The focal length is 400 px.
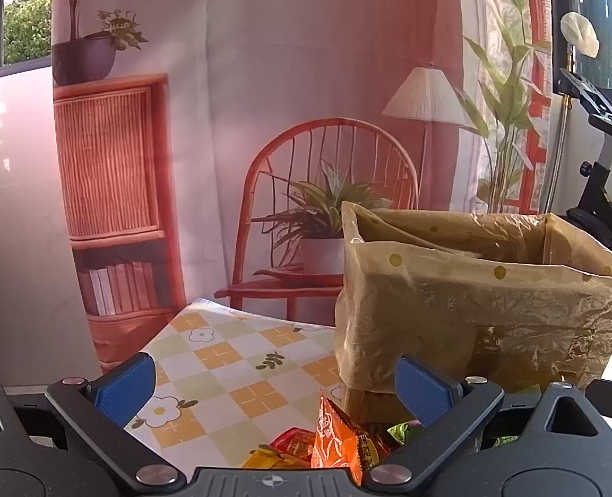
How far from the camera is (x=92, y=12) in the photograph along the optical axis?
515 millimetres

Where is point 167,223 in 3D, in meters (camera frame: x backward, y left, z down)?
(-0.697, 0.252, -0.047)

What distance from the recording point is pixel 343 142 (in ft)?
2.548

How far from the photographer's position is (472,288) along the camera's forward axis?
303 mm

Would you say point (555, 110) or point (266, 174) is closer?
point (266, 174)

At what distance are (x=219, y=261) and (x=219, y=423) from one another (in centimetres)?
40.7

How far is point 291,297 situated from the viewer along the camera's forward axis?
2.824 feet

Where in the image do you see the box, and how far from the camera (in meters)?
[483, 298], 0.303 meters

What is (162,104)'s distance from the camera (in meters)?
0.619

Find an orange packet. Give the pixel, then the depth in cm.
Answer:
[334, 436], 28.8 cm

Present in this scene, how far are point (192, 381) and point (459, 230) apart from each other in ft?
1.293

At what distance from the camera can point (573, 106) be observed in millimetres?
1287

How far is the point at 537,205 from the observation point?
1068 mm

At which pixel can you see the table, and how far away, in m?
(223, 373), 0.507 m

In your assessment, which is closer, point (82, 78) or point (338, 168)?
point (82, 78)

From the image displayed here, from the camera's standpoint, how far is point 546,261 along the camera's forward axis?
0.469m

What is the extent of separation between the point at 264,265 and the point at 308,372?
0.340m

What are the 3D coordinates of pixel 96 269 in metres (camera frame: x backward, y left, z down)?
(-0.674, 0.391, 0.036)

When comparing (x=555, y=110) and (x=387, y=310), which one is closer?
(x=387, y=310)

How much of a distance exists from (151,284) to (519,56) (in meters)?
1.055
